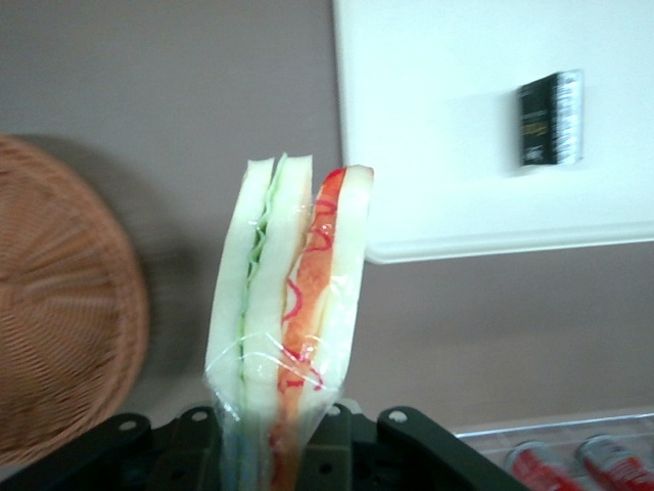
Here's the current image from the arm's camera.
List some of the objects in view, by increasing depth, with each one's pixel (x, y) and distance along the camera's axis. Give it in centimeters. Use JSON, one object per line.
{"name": "small black box", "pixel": [551, 106], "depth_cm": 31.5}
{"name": "white tray", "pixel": [428, 99], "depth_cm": 36.1}
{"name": "round wicker basket", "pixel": [74, 303], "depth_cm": 37.3}
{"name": "red and white can", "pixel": [612, 465], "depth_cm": 41.7}
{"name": "red and white can", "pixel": [532, 463], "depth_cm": 42.0}
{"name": "white tray", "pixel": [636, 433], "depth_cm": 44.4}

